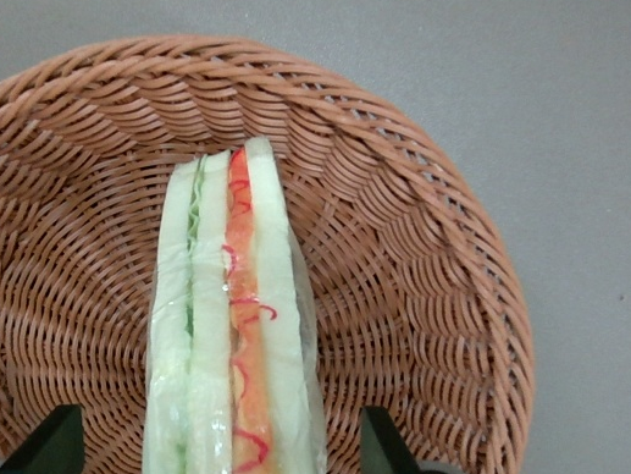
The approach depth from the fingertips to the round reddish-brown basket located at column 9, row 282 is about 0.090 metres.
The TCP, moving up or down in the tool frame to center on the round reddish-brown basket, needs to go 0.027 metres up.
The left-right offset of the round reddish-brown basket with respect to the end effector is 0.119 metres left.
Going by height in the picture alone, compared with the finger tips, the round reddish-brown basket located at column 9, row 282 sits higher.
